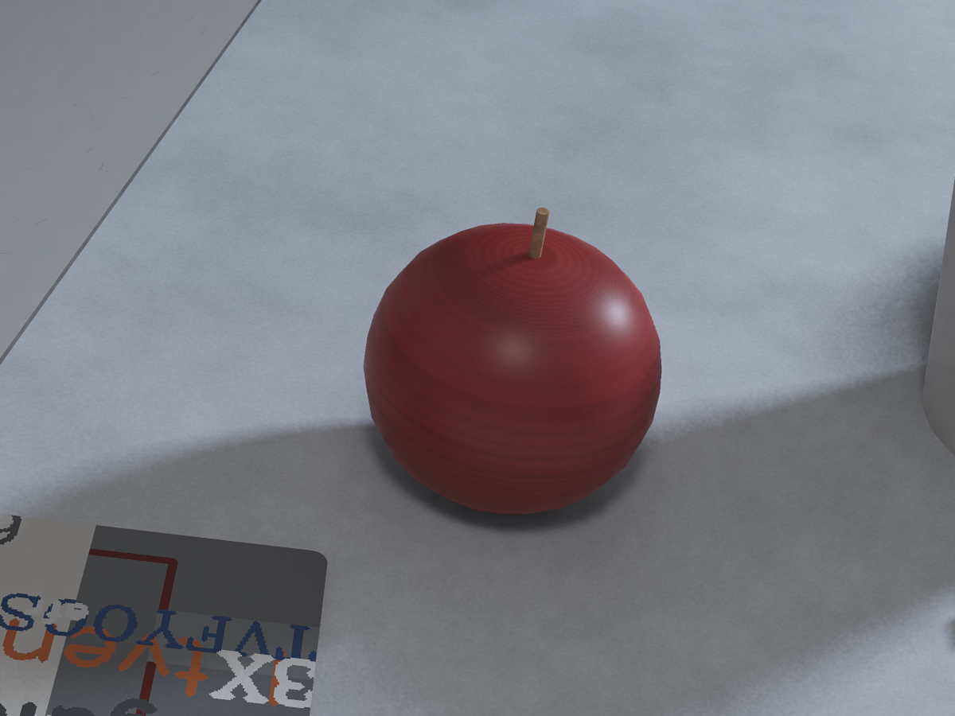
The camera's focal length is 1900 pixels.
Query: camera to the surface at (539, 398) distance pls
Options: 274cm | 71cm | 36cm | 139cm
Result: 36cm
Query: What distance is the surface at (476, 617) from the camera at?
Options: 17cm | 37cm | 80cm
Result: 37cm
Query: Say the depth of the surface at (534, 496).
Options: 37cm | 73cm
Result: 37cm
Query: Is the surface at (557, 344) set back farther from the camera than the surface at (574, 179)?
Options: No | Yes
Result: No
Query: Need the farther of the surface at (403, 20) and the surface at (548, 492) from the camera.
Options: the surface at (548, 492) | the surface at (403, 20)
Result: the surface at (403, 20)
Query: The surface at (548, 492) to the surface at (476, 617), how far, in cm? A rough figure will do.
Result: 3cm
